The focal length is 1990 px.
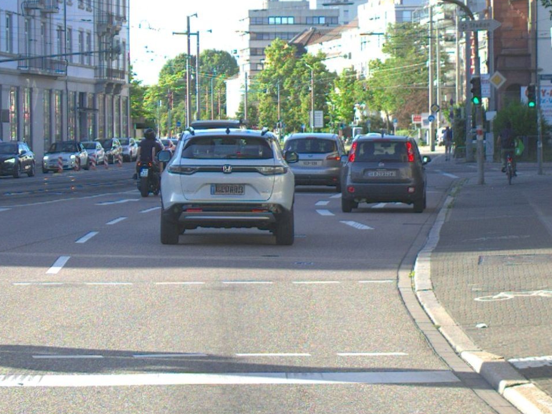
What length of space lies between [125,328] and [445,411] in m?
4.57

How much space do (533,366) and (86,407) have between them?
10.2ft

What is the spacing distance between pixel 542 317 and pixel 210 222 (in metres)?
10.5

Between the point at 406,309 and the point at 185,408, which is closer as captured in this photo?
the point at 185,408

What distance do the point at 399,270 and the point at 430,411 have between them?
34.7ft

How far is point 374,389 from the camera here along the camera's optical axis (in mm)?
11858

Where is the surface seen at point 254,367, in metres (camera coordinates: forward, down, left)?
(12.72, 1.01, 0.14)

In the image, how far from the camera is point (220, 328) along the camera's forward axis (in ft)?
50.0

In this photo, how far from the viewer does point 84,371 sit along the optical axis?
12.5 m

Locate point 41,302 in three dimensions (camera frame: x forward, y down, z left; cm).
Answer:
(1701, 81, 200)

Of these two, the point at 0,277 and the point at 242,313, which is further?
the point at 0,277

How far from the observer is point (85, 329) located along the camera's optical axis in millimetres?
15030

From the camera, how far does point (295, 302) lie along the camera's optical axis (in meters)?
17.5

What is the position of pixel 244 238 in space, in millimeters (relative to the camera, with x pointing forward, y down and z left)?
(27228, 433, 437)

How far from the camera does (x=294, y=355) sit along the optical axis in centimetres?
1350

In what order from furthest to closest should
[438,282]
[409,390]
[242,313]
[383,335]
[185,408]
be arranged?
[438,282]
[242,313]
[383,335]
[409,390]
[185,408]

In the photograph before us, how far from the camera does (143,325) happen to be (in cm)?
1546

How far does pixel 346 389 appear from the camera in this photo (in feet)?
38.6

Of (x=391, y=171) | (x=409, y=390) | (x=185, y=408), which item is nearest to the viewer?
(x=185, y=408)

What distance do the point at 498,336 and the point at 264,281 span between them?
17.2 feet

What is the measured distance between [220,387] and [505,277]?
8.06 m

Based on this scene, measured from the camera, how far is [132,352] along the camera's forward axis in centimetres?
1356
